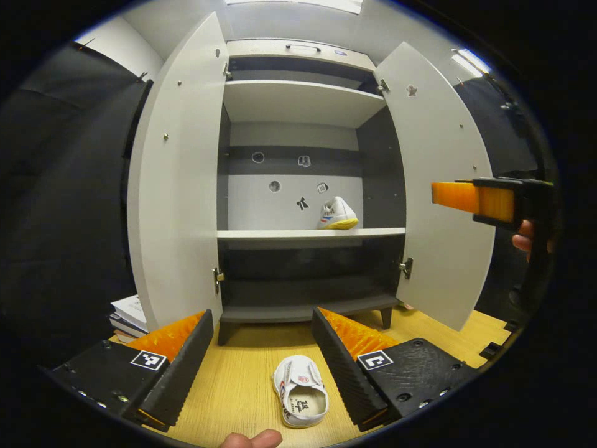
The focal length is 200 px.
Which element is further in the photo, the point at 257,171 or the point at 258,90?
the point at 257,171

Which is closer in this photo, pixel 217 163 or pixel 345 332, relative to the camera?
pixel 345 332

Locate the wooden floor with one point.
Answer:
[239,386]

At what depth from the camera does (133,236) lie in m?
0.131

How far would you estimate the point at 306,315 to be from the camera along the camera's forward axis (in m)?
0.389

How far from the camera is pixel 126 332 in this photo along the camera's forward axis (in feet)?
0.939

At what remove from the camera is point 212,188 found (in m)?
0.378

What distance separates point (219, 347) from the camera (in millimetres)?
374

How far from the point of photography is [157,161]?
6.23 inches

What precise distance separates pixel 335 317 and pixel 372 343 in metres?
0.044

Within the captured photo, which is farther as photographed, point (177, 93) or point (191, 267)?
point (191, 267)

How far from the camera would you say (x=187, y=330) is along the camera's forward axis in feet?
0.330

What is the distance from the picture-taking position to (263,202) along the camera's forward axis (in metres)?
0.699

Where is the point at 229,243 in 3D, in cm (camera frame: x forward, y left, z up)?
(61.3, 22.1, -7.2)

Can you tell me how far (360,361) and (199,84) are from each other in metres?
0.433

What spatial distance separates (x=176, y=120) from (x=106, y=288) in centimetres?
83.4

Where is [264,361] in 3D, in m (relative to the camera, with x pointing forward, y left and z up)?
(0.344, 0.061, -0.354)

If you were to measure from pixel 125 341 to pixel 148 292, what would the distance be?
1.384ft
